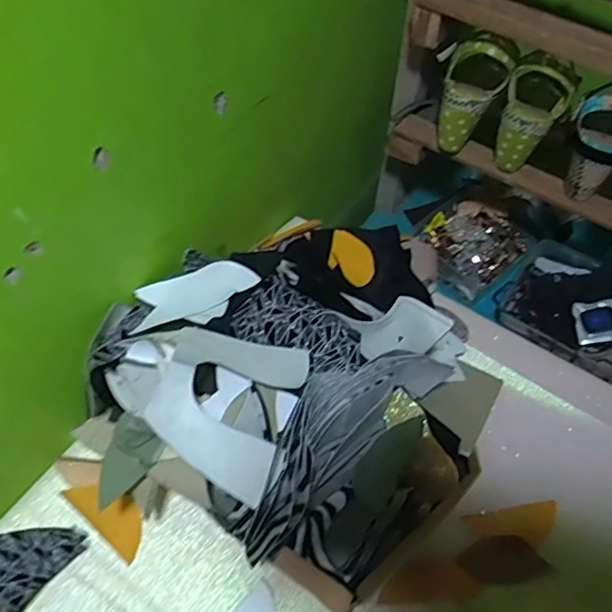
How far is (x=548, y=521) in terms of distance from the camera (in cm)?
60.8

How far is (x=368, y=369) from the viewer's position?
52.3 centimetres

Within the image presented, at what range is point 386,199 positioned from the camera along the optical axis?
3.349ft

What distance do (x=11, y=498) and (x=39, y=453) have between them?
5.0 centimetres

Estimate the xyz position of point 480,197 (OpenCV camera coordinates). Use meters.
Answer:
(0.340, -0.212, 1.103)

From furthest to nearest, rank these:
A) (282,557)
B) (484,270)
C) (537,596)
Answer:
(484,270), (537,596), (282,557)

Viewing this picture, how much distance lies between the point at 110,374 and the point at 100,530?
0.578 feet

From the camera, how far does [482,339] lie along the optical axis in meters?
0.729

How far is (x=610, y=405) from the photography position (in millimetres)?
678

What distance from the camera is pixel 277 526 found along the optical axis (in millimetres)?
452

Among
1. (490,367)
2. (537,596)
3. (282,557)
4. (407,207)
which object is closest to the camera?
(282,557)

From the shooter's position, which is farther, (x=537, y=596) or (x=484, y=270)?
(x=484, y=270)

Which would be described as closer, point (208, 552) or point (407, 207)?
point (208, 552)

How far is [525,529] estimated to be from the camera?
602 millimetres

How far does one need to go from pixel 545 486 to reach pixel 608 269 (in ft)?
1.392

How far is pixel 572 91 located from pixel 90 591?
76.4cm

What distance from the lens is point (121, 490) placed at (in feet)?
1.676

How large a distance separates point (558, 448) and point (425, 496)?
186 millimetres

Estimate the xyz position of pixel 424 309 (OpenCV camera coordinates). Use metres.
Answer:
(0.113, 0.004, 0.545)

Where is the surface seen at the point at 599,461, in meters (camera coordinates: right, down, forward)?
(0.334, 0.178, 0.645)

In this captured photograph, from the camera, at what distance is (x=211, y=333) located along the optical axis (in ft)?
1.783

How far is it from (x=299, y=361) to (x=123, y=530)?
25.8 cm

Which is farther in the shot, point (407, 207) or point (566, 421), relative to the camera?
point (407, 207)
